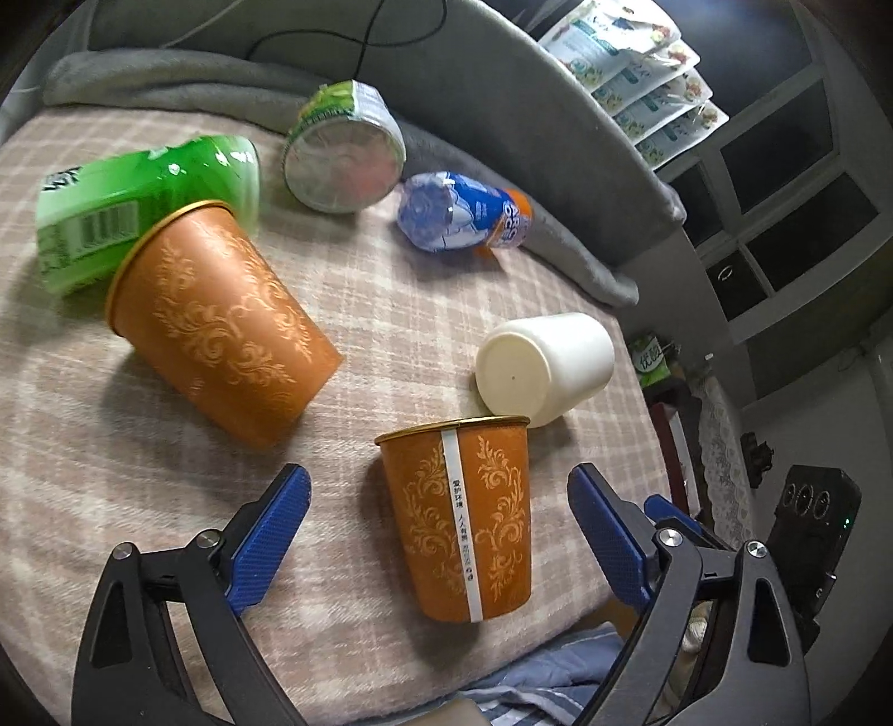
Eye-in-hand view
| the white cup width estimate | 66 mm. |
| the green can at (x=345, y=149) camera range | 178 mm. |
| depth at the white cup | 196 mm. |
| range the green can at (x=345, y=149) to the white cup at (x=537, y=369) | 181 mm. |
